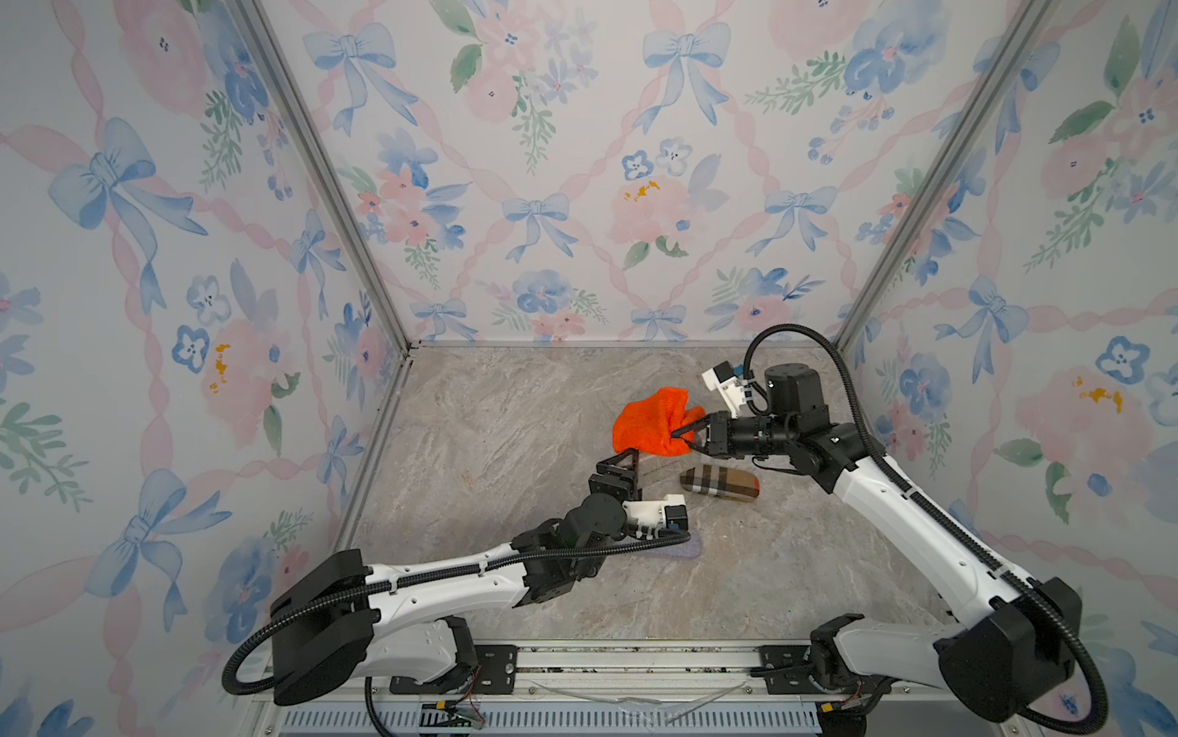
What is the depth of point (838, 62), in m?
0.78
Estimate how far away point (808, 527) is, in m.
0.92
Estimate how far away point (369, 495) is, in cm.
97.4
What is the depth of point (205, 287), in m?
0.62
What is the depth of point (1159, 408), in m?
0.55
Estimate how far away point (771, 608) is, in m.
0.82
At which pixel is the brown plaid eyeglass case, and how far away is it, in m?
(724, 482), 0.940 m
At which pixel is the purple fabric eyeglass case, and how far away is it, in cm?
(691, 549), 85.4 cm
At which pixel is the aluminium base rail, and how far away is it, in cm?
(646, 688), 74.5 cm
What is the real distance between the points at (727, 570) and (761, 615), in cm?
9.0
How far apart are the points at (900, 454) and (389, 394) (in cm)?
124.2
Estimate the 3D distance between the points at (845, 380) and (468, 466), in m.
0.76
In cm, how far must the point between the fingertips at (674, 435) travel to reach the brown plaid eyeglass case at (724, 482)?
26.7
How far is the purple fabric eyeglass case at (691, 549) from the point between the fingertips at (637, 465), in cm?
22.5
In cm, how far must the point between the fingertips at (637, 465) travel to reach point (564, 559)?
22.2
